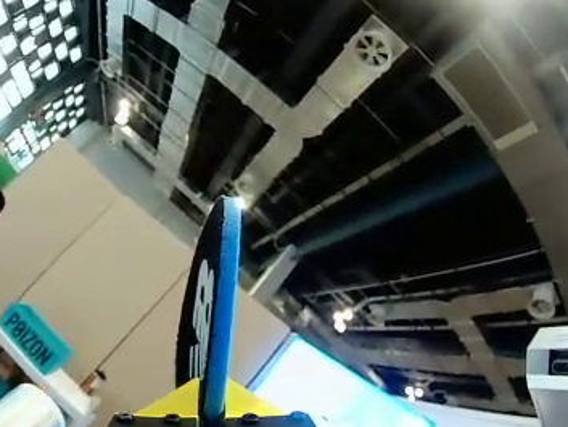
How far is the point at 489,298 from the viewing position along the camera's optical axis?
4.16 metres

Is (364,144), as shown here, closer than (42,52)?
Yes

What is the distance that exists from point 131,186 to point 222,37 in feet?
12.79

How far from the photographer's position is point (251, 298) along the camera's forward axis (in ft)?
7.27

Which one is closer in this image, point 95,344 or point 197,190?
point 95,344

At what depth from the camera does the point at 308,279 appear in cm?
647.0

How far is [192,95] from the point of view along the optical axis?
496.5 centimetres

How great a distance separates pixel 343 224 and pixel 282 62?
8.362ft

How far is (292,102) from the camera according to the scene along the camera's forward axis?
4120 millimetres

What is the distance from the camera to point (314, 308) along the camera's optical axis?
6.91 meters

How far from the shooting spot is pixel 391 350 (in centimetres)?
625.8

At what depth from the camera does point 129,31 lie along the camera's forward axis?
14.926ft

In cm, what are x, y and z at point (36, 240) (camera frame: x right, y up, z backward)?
(-173.9, -15.9, -194.4)

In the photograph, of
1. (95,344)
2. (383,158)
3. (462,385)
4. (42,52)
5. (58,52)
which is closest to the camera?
(95,344)

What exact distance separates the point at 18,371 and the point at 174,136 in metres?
5.24

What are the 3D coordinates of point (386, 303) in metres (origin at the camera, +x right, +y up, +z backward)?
(1.848, -1.509, -5.639)

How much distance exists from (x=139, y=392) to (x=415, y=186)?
3.66 meters
